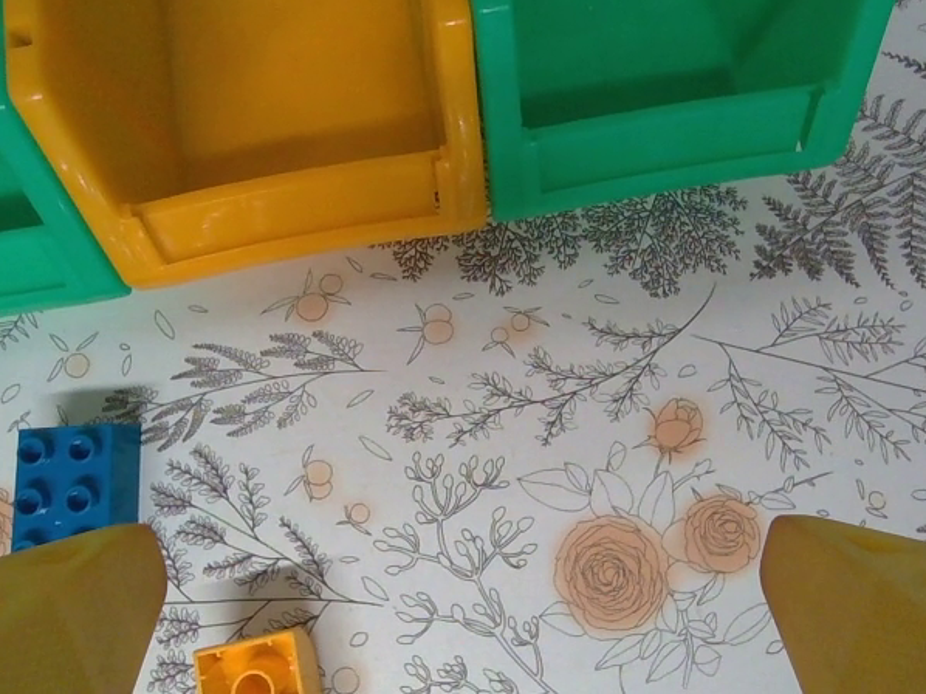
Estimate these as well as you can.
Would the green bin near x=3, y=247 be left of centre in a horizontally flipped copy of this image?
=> No.
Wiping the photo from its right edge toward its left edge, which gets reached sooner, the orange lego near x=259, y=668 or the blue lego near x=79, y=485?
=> The orange lego.
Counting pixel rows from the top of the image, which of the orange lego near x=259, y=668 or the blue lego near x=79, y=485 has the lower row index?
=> The blue lego.
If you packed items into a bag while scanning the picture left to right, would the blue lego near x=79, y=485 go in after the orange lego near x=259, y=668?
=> No.
